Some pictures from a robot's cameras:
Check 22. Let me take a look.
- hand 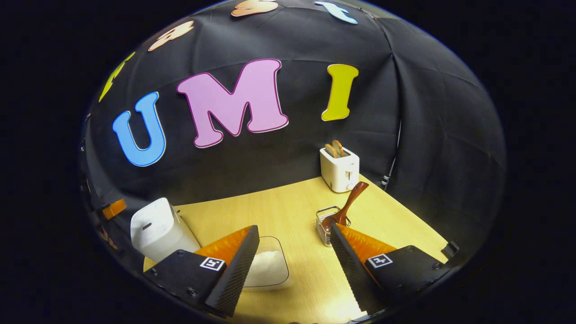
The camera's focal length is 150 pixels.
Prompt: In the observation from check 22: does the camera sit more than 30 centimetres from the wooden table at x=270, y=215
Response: yes

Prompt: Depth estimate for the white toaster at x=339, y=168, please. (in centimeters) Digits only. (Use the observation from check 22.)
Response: 54.2

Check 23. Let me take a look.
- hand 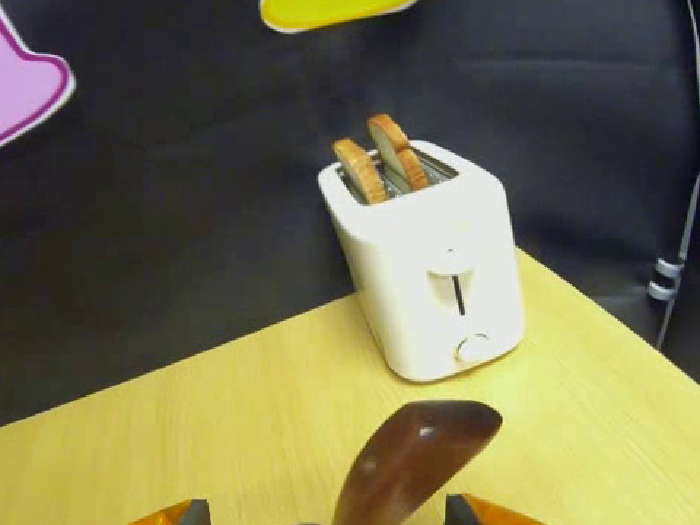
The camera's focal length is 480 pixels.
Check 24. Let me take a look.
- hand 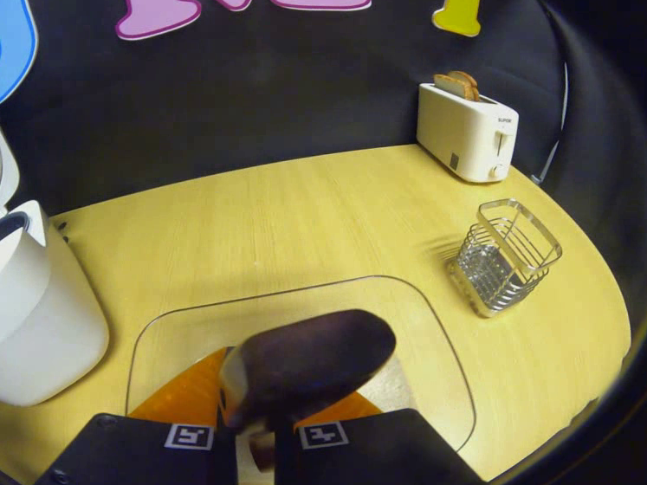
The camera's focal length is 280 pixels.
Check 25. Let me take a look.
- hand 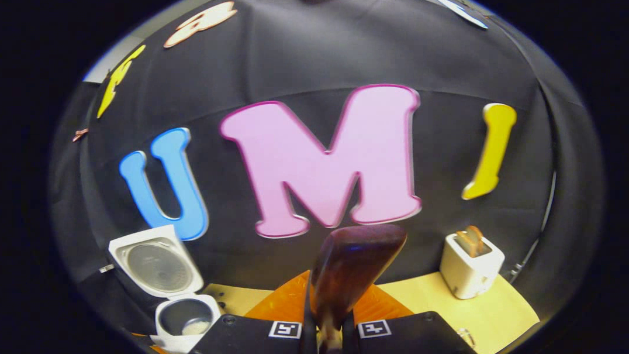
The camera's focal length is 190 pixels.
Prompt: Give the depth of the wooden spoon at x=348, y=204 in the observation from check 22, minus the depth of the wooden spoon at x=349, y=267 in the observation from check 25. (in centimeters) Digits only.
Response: 27.7

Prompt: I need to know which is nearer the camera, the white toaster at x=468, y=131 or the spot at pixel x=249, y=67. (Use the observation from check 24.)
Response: spot at pixel x=249, y=67

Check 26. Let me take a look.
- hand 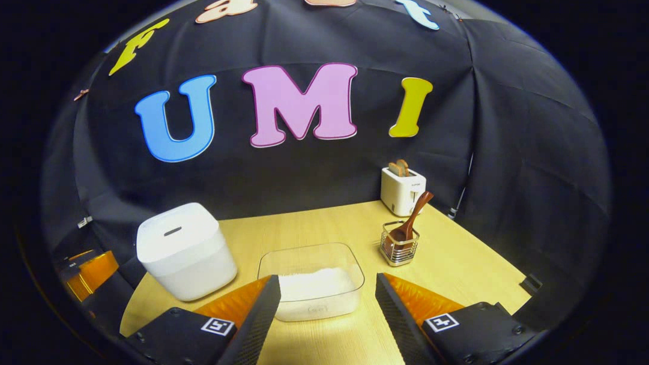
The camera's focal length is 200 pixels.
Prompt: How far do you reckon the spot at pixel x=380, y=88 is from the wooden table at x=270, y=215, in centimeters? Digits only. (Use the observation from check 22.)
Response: 85.0

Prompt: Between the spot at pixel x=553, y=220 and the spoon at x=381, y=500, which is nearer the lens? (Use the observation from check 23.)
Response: spoon at x=381, y=500

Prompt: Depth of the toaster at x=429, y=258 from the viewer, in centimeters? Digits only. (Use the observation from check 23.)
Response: 32.0

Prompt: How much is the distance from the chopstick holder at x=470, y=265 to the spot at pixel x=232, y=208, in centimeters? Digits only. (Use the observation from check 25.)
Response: 58.8

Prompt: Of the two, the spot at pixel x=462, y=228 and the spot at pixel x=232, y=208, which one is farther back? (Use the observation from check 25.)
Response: spot at pixel x=462, y=228

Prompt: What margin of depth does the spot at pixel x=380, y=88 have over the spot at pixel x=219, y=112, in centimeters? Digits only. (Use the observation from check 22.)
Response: 11.0

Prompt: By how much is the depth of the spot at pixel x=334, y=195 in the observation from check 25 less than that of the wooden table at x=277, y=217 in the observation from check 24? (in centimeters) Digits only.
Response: 8.6

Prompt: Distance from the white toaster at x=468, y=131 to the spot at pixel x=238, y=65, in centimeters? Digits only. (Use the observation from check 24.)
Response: 38.9

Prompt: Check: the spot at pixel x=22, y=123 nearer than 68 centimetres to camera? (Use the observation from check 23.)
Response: yes

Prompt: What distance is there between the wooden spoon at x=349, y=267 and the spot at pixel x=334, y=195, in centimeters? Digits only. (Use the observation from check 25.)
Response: 27.7

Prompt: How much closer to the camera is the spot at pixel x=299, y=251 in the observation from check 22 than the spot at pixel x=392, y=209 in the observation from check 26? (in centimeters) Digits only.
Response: 37.4

